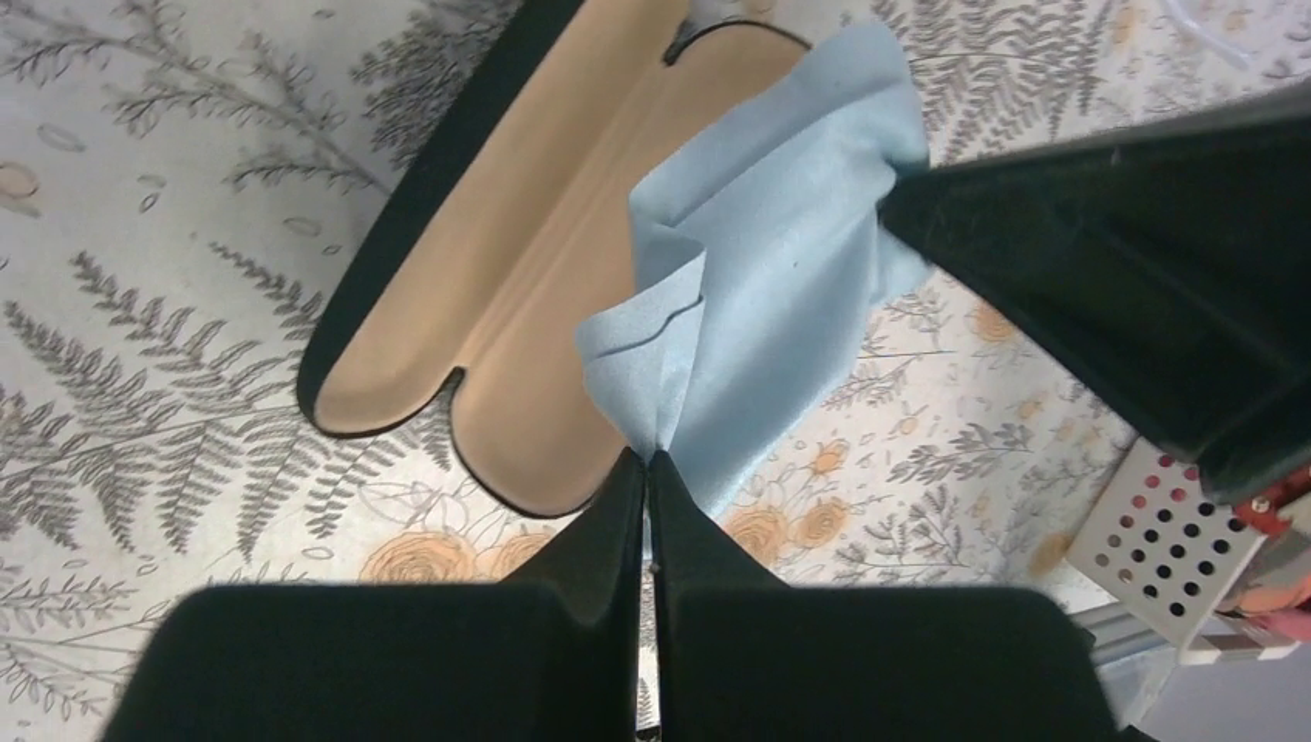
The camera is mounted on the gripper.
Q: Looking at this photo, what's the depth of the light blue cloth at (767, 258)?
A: About 5.6 in from the camera.
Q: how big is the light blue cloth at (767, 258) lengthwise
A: About 3.8 in.
